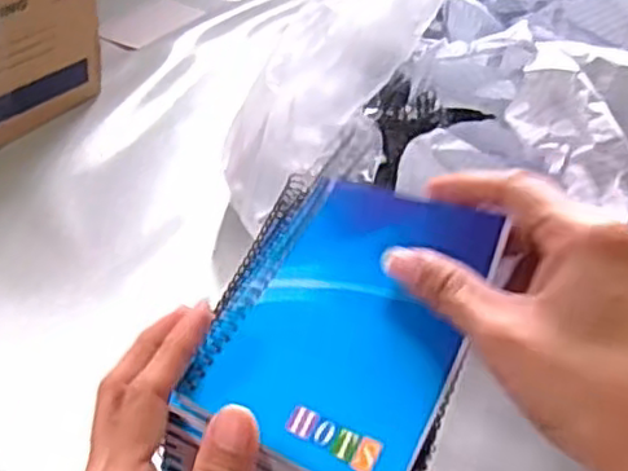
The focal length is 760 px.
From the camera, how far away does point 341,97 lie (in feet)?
1.864

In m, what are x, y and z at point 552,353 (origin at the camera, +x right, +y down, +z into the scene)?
(0.067, 0.034, 0.266)

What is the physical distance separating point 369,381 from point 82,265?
332mm

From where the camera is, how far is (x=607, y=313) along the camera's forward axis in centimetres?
26.8

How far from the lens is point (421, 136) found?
58.2 cm

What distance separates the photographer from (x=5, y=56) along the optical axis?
2.003ft

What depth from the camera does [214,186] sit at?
0.661 meters

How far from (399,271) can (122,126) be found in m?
0.452

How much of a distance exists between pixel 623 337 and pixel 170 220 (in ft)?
1.370

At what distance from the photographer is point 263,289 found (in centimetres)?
32.2

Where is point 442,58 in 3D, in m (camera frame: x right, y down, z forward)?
(0.092, -0.138, 0.618)

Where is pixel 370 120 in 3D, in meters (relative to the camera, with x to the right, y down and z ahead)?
(0.039, -0.091, 0.621)

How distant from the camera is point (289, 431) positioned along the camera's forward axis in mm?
281

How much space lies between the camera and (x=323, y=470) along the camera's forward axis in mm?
276

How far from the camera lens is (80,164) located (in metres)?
0.650

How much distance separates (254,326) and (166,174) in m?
0.381

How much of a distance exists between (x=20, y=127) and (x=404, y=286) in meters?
0.479
